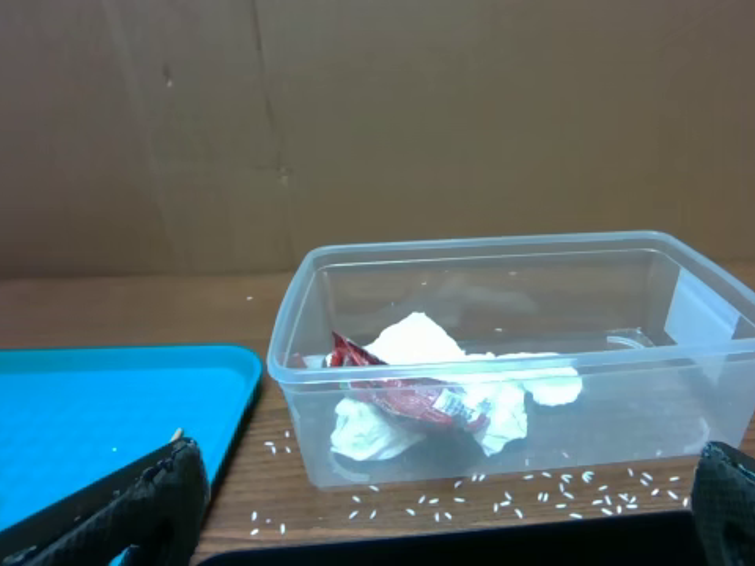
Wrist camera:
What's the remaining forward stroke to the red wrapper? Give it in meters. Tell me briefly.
The along-axis distance from the fingertips to the red wrapper works out to 0.167m.

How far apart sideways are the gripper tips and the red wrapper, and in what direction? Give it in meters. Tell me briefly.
Measured sideways from the fingers, the position of the red wrapper is 0.015m left.

